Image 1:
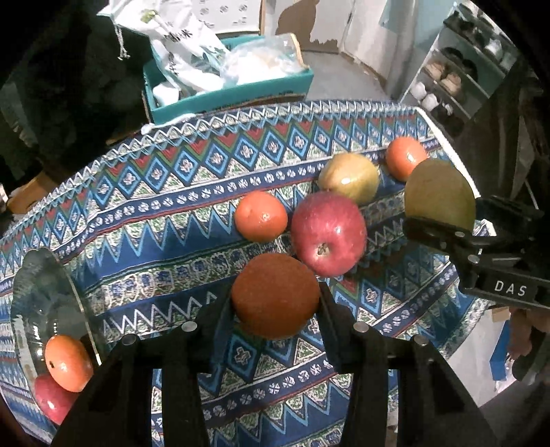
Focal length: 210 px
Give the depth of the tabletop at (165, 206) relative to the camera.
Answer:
It's roughly 19.6 centimeters from the lens.
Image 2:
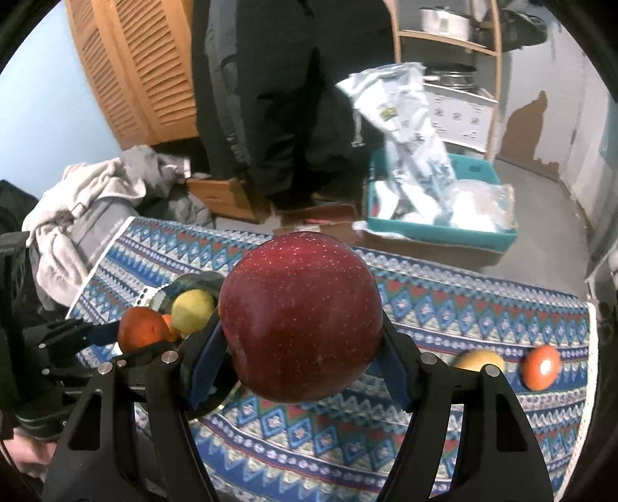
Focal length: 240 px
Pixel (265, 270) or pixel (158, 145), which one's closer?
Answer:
Pixel (265, 270) is in front.
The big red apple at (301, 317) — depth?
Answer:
I'd say 7.6 centimeters.
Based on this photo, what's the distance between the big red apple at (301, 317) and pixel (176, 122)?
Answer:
Around 87.3 centimeters, point to point.
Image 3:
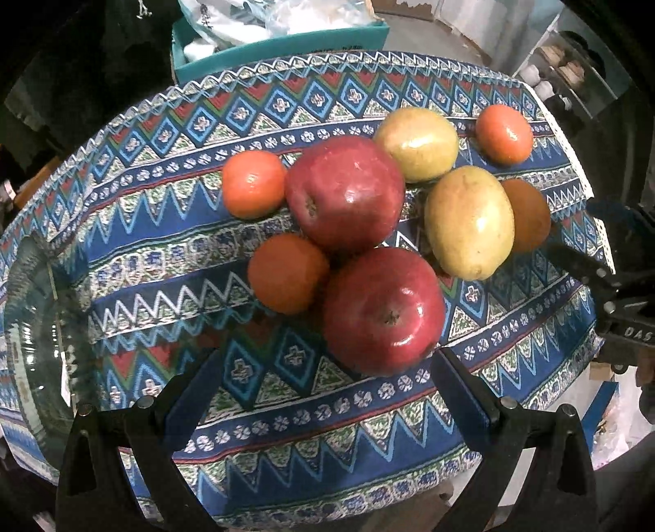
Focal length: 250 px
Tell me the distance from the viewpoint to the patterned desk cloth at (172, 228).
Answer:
It's roughly 15.5 centimeters from the lens.
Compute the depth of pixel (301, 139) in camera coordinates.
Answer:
18.7 centimeters or so.
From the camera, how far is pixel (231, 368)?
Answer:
14.7 centimeters or so.
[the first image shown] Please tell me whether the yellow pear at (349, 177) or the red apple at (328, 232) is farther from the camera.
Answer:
It's the yellow pear.
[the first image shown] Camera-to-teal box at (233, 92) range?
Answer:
About 32.3 centimeters from the camera.
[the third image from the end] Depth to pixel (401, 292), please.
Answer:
Its depth is about 20.3 centimeters.
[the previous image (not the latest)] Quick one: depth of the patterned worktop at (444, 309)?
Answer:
Looks like 28.6 centimeters.
